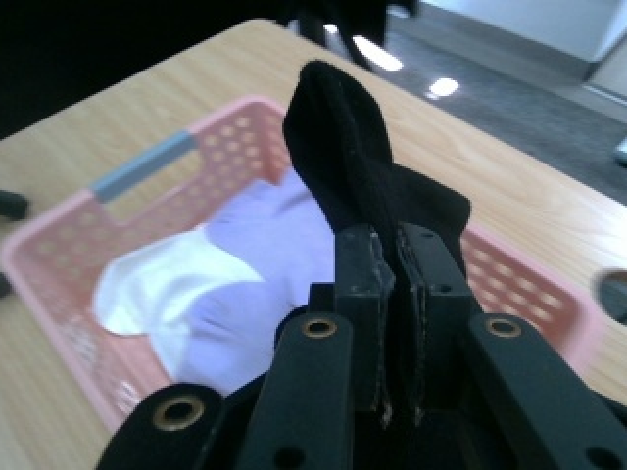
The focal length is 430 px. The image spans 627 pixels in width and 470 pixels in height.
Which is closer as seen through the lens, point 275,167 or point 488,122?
point 275,167

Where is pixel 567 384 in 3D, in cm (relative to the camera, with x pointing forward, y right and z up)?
(5.4, 3.4, -2.0)

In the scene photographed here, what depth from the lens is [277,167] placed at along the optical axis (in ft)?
1.251

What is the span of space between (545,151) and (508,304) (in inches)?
45.70

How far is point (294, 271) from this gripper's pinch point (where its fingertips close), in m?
0.223

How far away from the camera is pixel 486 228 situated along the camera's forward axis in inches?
13.71

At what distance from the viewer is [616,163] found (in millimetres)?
1169

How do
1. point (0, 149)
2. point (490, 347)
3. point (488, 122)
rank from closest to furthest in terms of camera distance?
point (490, 347) → point (0, 149) → point (488, 122)

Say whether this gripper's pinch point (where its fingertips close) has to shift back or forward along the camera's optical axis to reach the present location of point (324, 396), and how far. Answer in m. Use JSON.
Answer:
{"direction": "back", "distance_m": 0.056}

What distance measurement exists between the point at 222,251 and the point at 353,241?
265 millimetres

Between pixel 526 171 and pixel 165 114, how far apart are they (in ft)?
1.234

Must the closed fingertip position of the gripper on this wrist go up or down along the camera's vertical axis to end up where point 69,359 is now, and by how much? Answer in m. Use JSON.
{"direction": "down", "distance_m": 0.057}

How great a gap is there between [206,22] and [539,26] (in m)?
1.100

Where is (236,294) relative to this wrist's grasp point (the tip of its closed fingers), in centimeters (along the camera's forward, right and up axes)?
(20.5, -7.3, -3.7)

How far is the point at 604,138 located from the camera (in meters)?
1.236

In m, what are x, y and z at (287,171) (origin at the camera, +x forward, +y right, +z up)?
(0.364, -0.022, 0.054)

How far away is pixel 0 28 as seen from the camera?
2.817ft

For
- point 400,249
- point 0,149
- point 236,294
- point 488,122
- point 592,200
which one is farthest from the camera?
point 488,122

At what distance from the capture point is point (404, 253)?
0.313ft

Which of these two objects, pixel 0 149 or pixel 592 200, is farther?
pixel 0 149

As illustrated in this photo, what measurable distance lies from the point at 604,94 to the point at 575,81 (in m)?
0.108

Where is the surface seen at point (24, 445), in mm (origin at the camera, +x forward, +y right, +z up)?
(285, -183, -134)

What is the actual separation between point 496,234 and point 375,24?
3.908ft

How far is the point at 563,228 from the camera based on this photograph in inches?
13.38

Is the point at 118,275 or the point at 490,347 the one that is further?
the point at 118,275

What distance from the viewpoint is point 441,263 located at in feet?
0.286

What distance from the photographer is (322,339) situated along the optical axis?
0.067 metres
